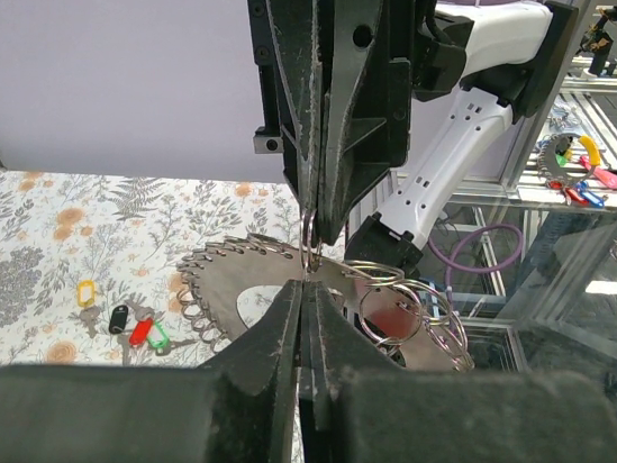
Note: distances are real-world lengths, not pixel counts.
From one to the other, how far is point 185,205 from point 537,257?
0.600 metres

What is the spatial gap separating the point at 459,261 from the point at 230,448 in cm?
70.0

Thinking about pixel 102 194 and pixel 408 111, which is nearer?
pixel 408 111

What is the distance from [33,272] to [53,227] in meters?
0.099

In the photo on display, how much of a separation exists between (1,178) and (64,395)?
0.988m

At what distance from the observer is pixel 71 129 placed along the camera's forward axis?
2.730 ft

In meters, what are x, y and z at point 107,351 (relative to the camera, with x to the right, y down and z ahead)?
(-0.264, 0.157, 0.571)

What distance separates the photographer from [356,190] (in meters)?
0.192

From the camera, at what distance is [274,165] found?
0.856m

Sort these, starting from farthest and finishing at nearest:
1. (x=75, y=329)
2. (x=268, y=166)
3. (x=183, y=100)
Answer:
(x=268, y=166), (x=183, y=100), (x=75, y=329)

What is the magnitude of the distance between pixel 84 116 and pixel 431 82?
0.716 metres

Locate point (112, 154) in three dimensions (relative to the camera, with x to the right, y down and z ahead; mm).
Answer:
(-387, -152, 864)

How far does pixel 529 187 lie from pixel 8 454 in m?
0.912

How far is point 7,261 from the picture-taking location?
2.233 ft

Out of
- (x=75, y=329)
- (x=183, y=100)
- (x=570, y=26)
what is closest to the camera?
(x=570, y=26)

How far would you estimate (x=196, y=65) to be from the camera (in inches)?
28.67

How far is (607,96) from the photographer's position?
112.1cm

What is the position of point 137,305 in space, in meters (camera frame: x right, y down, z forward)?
(-0.244, 0.105, 0.622)

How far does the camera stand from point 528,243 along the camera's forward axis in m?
0.726

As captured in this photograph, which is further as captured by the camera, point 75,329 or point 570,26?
point 75,329

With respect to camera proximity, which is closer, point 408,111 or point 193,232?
point 408,111

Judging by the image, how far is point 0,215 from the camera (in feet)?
2.487

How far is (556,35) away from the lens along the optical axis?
446 mm
